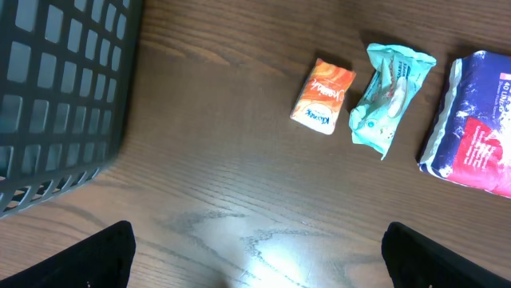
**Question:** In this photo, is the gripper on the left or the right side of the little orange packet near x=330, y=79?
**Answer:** left

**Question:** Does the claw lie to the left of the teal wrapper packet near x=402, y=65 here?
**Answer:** yep

